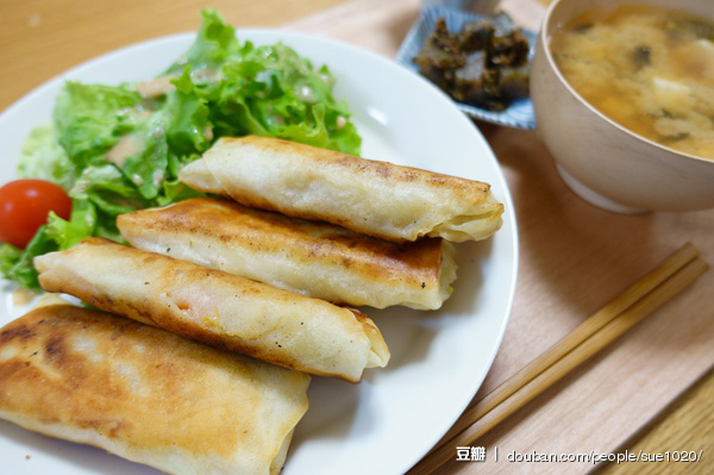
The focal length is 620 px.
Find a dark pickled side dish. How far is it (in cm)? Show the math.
Pixel: (478, 62)
Edge pixels: (419, 54), (528, 69)
Span in the image = sqrt((528 - 419)**2 + (69 - 54)**2) = 110 px
Physical span ~ 5.1 cm
Distance from the camera = focal length * physical span / span in the image = 620 * 5.1 / 110 = 28.7 cm
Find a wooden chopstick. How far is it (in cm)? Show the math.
Pixel: (575, 336)
Edge pixels: (432, 450), (694, 248)
Span in the image = sqrt((694 - 432)**2 + (450 - 248)**2) = 331 px
Physical span ~ 11.5 cm
Distance from the camera = focal length * physical span / span in the image = 620 * 11.5 / 331 = 21.5 cm
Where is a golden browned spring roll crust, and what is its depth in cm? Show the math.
Pixel: (215, 307)
Edge pixels: (37, 257), (387, 357)
Span in the image = sqrt((387 - 37)**2 + (357 - 257)**2) = 364 px
Physical span ~ 11.4 cm
Distance from the camera = focal length * physical span / span in the image = 620 * 11.4 / 364 = 19.4 cm
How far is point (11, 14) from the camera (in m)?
0.350
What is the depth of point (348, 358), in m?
0.188
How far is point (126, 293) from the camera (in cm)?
20.3
